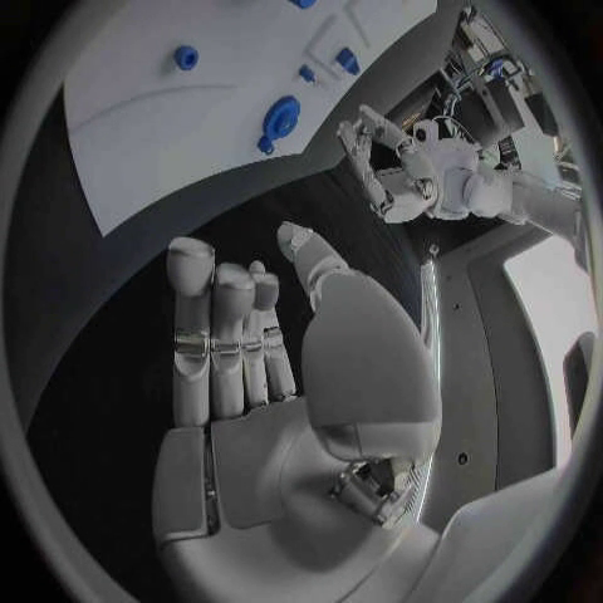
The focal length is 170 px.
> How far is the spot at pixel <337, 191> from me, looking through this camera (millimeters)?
1240
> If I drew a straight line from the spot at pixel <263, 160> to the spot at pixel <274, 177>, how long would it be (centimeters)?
10.4
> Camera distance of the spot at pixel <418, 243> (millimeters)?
2444
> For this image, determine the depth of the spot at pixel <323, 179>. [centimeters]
115.2
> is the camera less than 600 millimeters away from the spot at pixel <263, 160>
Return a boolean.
true
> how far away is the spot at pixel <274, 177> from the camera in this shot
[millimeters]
363
